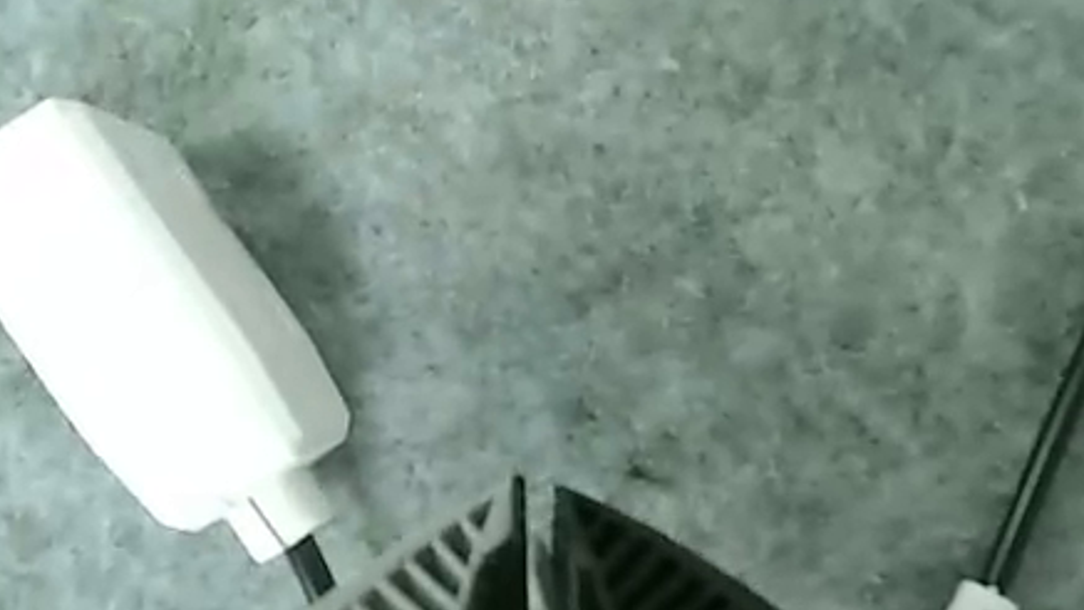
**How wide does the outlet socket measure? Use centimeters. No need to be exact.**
~3 centimetres

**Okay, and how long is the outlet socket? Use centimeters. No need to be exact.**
~6 centimetres

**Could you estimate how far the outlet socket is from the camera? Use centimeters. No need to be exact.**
~13 centimetres

